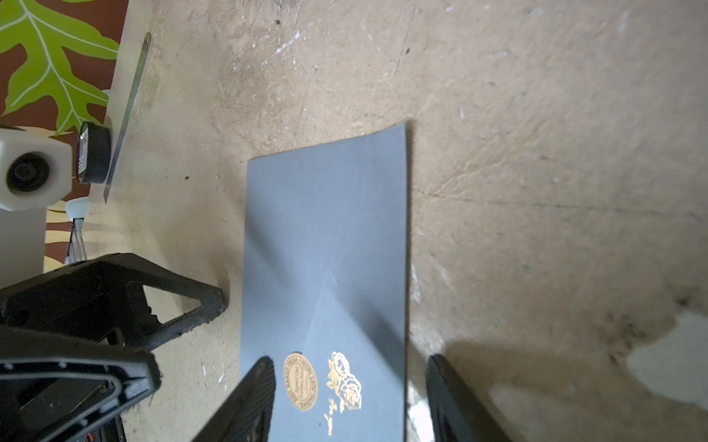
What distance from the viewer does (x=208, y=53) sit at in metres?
0.211

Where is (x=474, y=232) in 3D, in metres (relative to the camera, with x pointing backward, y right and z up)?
(-0.093, 0.041, -0.003)

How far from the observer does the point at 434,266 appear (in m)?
0.101

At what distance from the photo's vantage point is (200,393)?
19.8 cm

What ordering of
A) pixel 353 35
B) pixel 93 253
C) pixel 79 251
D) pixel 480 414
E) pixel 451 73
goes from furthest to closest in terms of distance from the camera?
pixel 79 251
pixel 93 253
pixel 353 35
pixel 451 73
pixel 480 414

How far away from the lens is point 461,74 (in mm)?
98

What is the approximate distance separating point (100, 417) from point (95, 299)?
8.3 centimetres

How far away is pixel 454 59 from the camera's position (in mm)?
99

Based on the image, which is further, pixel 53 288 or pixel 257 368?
pixel 53 288

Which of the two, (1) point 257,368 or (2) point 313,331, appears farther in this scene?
(2) point 313,331

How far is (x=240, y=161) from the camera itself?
0.178 m

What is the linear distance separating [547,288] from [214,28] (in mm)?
261

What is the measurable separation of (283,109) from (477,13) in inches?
4.09

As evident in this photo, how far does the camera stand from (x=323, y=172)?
0.440 ft

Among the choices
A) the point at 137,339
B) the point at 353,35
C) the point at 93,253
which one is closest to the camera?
the point at 353,35

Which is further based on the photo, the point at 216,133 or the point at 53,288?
the point at 216,133

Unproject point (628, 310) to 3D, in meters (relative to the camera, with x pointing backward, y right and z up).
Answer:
(-0.071, 0.071, -0.022)

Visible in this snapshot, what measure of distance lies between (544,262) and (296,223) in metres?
0.108

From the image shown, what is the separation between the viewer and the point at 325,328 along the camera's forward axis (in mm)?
130

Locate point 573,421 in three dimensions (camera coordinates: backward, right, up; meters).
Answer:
(-0.077, 0.061, -0.052)

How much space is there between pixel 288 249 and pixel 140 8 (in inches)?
15.04

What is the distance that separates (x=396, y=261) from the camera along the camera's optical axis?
110 mm

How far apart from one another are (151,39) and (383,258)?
355mm
